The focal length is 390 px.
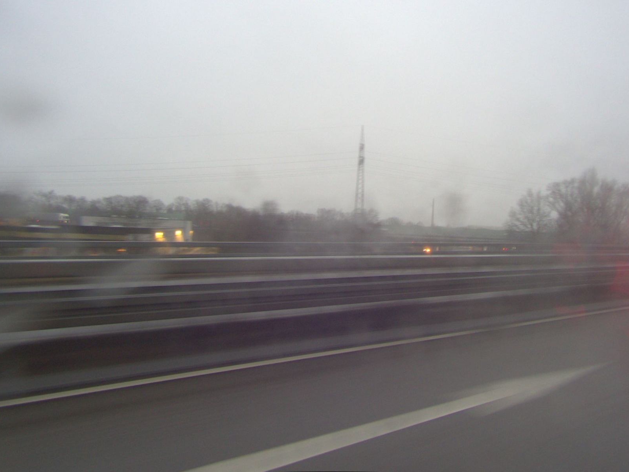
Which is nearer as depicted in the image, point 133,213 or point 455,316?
point 455,316

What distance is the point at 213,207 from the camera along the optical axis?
57.4 meters

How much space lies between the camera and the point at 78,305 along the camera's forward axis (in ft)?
15.1

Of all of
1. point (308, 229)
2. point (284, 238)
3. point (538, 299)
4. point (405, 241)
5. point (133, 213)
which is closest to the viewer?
point (538, 299)

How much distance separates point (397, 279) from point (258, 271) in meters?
2.97

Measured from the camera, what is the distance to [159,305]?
16.3 feet

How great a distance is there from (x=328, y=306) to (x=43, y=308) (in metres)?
3.93

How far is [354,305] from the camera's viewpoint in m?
7.20

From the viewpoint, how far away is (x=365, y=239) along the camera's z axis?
18319mm

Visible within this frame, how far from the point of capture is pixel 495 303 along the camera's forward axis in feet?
24.5

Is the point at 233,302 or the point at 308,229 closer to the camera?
the point at 233,302

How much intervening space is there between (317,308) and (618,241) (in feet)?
16.9

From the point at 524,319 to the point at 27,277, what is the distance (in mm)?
7540

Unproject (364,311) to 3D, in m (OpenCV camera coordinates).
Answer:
(0.85, 1.24, 6.55)

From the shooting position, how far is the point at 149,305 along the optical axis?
16.1ft

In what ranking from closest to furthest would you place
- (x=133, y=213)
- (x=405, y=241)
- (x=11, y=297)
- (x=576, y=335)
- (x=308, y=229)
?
(x=11, y=297), (x=576, y=335), (x=405, y=241), (x=133, y=213), (x=308, y=229)

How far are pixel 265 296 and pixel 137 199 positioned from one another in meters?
37.7

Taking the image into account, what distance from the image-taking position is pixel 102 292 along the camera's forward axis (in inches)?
196

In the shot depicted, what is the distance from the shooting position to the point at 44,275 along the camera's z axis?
15.2 feet

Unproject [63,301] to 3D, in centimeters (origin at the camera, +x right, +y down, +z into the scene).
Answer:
(-287, 72, 457)

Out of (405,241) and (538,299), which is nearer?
(538,299)

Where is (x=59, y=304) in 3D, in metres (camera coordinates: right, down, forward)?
(-2.91, 0.75, 4.57)

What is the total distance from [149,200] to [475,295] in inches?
1434
